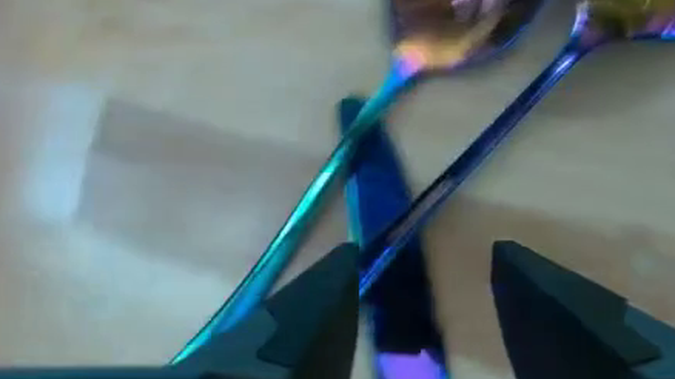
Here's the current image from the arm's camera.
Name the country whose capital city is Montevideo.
Montevideo is the capital of Uruguay.

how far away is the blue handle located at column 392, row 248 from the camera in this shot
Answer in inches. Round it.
5

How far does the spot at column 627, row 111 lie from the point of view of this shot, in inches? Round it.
5

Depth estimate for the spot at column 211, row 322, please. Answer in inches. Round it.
6

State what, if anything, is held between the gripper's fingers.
The fingers are apart and don't appear to be gripping anything.

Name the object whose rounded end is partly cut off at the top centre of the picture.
It is a shiny, multicoloured metallic spoon.

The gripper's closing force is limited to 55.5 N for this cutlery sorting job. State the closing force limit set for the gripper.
The closing force limit is 55.5 N.

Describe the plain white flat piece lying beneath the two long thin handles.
The flat piece beneath the handles isn't white; it is dark blue with a purple patch near the bottom.

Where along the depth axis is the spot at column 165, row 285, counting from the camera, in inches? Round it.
6

